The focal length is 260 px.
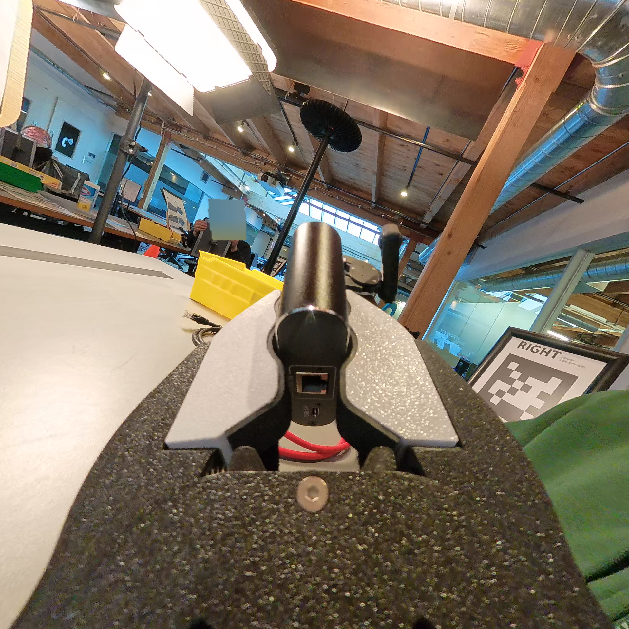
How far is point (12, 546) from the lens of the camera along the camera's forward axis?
4.20 inches

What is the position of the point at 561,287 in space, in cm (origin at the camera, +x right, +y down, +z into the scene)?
(239.2, -25.8, 255.3)

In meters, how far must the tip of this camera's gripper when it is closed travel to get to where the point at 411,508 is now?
0.108

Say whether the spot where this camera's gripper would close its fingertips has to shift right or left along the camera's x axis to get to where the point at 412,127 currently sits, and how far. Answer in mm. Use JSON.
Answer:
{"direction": "right", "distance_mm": 1310}

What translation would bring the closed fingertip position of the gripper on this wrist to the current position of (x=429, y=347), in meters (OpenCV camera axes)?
(0.040, 0.021, -0.053)

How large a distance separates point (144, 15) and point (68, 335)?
0.679 metres

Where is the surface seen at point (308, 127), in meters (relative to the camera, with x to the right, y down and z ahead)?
(-0.040, -1.182, 1.673)

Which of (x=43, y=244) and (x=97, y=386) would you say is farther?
(x=43, y=244)

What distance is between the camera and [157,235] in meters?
2.396

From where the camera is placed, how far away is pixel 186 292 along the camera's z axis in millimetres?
596

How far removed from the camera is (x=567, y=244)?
272.2 centimetres

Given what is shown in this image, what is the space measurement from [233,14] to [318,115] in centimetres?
124.0

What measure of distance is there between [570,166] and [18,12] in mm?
4324

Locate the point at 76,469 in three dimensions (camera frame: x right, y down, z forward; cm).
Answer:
(-13.1, 8.5, 14.5)

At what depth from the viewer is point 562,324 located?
4371mm

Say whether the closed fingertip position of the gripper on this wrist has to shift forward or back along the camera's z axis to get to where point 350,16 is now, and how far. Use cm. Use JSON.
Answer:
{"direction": "forward", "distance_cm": 178.0}

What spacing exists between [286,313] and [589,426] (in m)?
0.331

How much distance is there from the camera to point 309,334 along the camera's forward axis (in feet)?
0.278

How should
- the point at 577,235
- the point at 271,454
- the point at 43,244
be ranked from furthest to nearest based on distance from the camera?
the point at 577,235 → the point at 43,244 → the point at 271,454

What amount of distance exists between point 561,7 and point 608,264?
10.125 feet

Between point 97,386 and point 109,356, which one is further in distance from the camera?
point 109,356

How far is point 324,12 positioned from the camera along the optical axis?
201.4 centimetres

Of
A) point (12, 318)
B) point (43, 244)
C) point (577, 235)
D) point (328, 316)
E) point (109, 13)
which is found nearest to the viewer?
point (328, 316)

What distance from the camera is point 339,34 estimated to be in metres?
2.061

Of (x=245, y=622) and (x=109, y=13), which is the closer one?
(x=245, y=622)

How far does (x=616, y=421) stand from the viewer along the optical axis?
0.238 meters

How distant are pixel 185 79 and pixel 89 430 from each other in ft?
2.792
